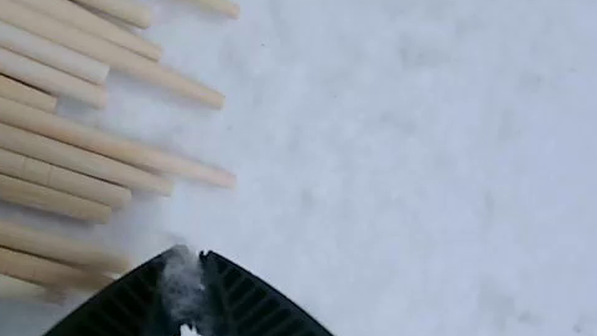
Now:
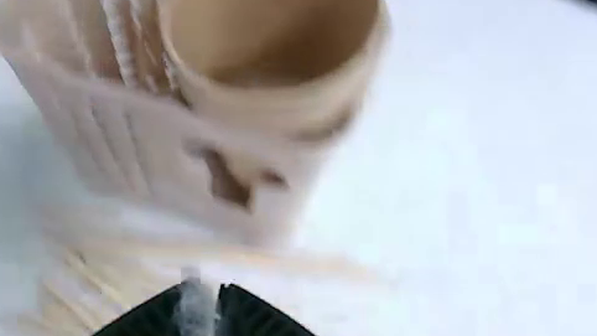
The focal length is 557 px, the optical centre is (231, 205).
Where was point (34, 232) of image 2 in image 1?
out of view
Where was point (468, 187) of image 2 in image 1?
out of view
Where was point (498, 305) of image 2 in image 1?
out of view
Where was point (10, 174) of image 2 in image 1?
out of view
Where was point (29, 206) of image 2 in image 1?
out of view
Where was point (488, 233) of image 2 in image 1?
out of view
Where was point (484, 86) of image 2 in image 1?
out of view
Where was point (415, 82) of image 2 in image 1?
out of view
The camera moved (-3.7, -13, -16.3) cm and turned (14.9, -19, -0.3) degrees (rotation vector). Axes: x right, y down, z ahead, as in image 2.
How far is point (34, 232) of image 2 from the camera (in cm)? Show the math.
Match in image 1: out of view, so can't triangulate
Depth ≈ 34.7 cm
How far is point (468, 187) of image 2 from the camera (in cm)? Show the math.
Match in image 1: out of view, so can't triangulate
Depth ≈ 36.1 cm
